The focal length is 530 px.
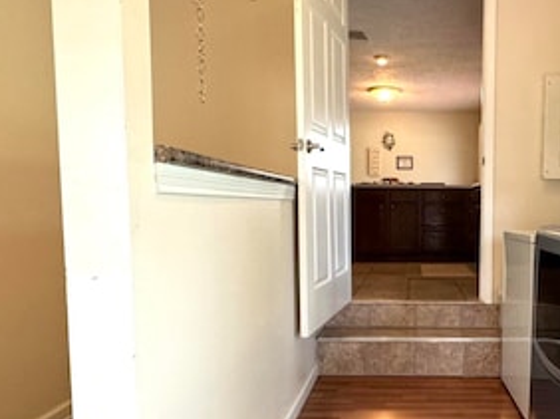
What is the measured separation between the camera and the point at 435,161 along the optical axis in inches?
302

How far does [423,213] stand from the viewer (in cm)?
601

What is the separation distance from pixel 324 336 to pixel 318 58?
153 cm

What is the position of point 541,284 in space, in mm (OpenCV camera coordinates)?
(1051, 303, 1953)

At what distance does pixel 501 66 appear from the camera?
3.05 meters

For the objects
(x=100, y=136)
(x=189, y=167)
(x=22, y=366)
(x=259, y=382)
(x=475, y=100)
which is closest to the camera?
(x=100, y=136)

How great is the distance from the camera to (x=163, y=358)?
4.15 ft

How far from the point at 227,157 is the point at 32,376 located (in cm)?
159

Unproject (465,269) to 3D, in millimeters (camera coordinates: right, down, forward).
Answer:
(1871, 598, 5062)

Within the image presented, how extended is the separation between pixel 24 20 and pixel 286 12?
56.0 inches

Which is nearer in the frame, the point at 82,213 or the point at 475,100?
the point at 82,213

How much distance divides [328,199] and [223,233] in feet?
3.51

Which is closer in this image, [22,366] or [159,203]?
[159,203]

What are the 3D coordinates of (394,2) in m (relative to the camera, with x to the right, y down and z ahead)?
(0.93, -1.63, 4.24)

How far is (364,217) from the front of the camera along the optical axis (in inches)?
242

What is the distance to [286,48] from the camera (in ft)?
11.3

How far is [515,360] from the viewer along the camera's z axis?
2338 millimetres

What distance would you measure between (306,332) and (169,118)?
189 cm

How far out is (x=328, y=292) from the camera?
258cm

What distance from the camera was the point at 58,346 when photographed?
8.65 ft

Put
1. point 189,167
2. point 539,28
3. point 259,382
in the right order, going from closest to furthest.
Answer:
point 189,167 → point 259,382 → point 539,28

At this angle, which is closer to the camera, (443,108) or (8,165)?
(8,165)

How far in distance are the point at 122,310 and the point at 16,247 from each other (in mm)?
1484
